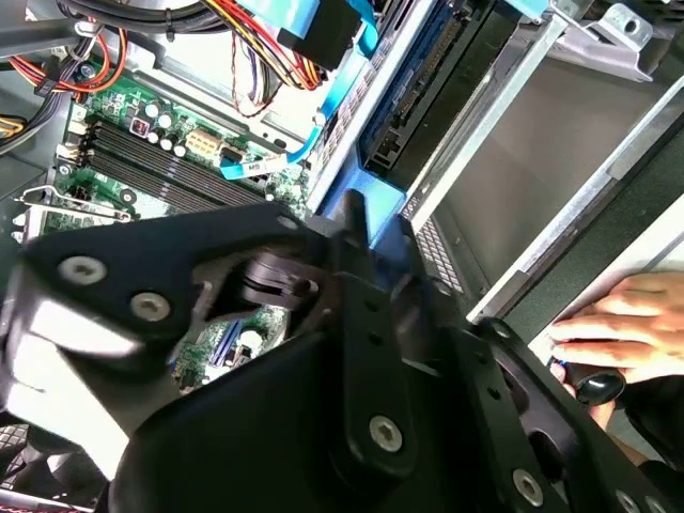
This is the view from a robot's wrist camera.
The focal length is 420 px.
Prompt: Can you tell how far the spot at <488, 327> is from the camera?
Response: Maybe 121 mm.

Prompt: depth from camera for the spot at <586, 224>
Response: Roughly 147 mm.

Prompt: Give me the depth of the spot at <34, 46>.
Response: Around 201 mm.

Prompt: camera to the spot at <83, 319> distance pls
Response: Its depth is about 61 mm.

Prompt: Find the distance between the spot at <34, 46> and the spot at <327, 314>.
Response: Somewhere around 213 mm.

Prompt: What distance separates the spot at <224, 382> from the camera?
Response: It's roughly 70 mm from the lens.

